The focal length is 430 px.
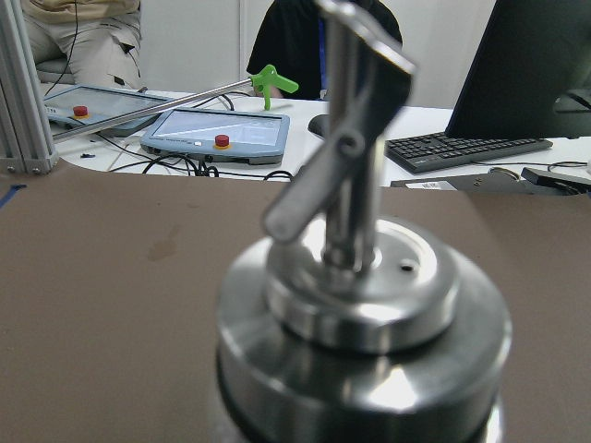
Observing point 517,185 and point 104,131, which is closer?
point 517,185

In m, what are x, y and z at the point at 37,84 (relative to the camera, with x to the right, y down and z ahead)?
(-0.320, -0.167, 0.525)

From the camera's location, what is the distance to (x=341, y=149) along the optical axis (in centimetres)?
12.8

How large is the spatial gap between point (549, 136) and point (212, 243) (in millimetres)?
627

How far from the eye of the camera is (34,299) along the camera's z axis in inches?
15.42

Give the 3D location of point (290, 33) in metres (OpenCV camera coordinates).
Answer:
(-0.021, -0.637, 1.457)

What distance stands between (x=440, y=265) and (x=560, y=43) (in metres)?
0.662

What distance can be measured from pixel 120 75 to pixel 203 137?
69.9 centimetres

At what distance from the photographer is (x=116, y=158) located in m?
0.861

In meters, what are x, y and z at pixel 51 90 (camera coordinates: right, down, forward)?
(-0.632, -0.333, 1.097)

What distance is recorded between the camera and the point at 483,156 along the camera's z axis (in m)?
0.972

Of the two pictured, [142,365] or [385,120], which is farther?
[142,365]

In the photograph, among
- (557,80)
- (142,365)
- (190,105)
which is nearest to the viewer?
(142,365)

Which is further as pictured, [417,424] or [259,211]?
[259,211]

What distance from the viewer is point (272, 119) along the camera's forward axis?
1.021 meters

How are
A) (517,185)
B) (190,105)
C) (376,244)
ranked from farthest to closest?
(190,105) → (517,185) → (376,244)

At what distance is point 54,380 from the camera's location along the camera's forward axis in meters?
0.325

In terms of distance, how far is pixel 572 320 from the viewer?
1.381 feet

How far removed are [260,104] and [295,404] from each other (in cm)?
110.4

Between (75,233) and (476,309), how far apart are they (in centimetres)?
45.0

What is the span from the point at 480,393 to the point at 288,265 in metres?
0.075

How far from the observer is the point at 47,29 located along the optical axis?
1.437 meters

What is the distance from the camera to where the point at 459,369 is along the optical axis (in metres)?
0.136
